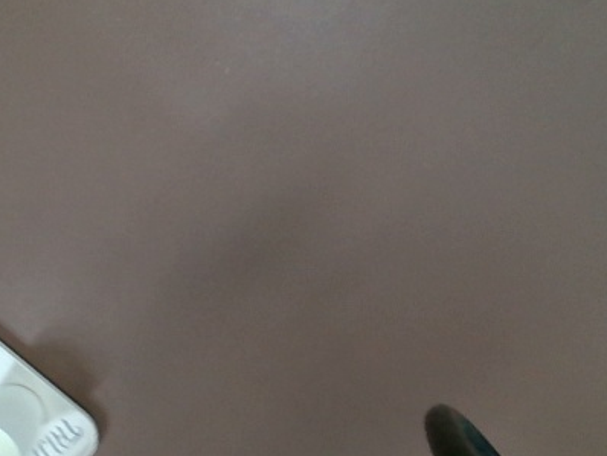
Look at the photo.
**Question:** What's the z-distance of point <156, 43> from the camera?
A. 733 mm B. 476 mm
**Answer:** B. 476 mm

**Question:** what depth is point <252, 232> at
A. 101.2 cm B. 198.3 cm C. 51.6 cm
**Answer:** C. 51.6 cm

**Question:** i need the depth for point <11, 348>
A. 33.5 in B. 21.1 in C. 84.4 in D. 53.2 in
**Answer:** B. 21.1 in

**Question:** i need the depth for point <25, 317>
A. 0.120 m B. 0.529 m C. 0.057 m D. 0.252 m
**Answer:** B. 0.529 m

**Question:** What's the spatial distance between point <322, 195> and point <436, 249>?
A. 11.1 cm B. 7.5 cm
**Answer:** A. 11.1 cm

